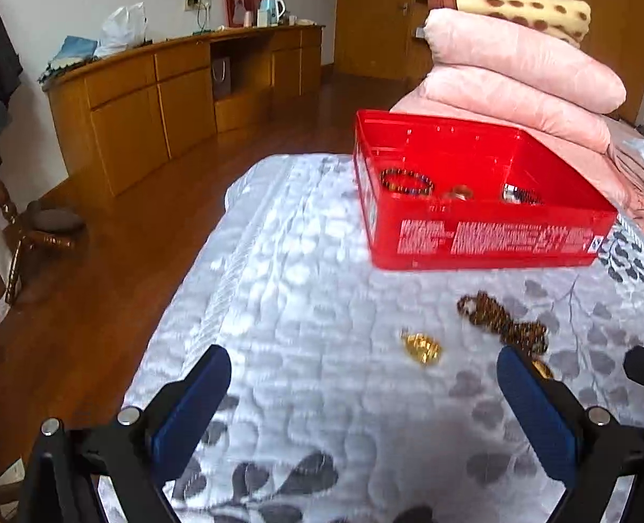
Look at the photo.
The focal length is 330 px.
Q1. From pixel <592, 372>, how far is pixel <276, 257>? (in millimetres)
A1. 270 millimetres.

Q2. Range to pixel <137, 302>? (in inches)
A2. 34.8 inches.

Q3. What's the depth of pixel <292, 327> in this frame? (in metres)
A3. 0.217 metres.

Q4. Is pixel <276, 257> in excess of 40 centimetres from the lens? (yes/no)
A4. No.

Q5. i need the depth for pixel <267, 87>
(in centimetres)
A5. 199.5 centimetres.

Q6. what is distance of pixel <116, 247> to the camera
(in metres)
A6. 1.073 metres.

